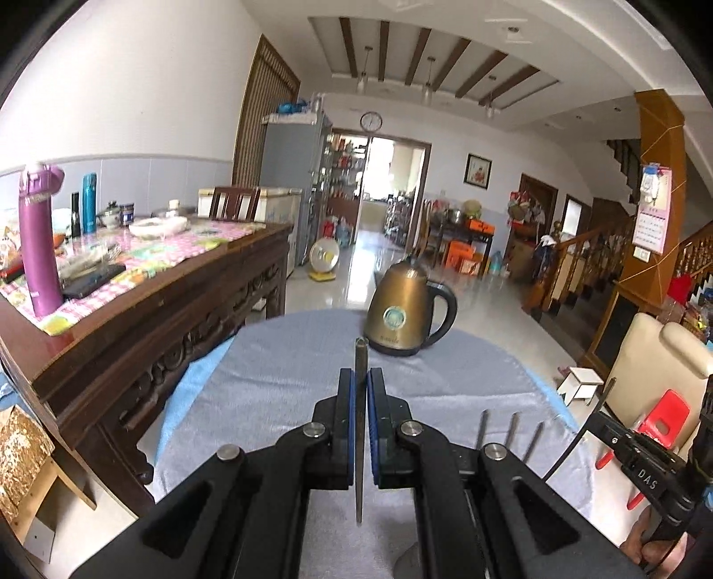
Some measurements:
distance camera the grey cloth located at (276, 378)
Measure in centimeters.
around 51.8 centimetres
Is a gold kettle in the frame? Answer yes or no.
yes
